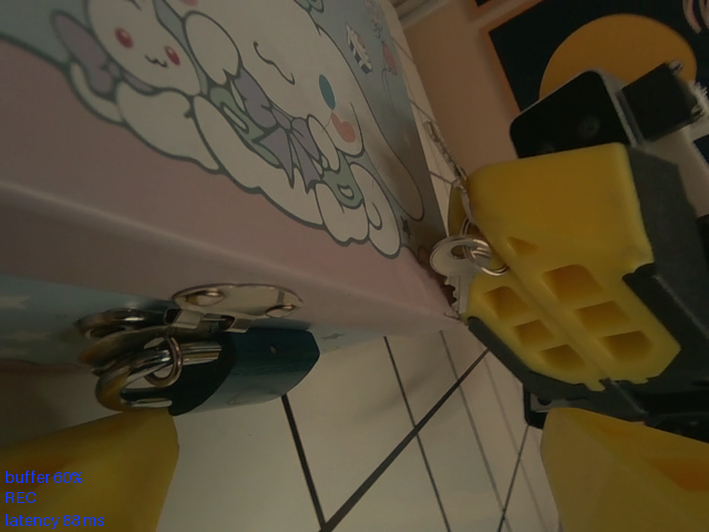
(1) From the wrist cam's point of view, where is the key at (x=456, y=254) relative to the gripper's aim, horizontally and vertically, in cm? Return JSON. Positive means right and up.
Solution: {"right_cm": 2.4, "up_cm": 2.8}
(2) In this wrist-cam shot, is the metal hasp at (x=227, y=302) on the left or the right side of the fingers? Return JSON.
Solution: {"answer": "left"}
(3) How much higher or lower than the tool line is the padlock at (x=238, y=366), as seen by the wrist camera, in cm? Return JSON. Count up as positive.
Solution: {"up_cm": 1.9}
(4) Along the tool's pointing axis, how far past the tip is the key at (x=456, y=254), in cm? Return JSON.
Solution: {"answer_cm": 2.8}
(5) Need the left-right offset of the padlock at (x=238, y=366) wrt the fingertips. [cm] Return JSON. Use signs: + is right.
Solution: {"right_cm": -2.3}
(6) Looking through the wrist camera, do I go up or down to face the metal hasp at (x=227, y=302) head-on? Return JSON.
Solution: {"answer": "up"}
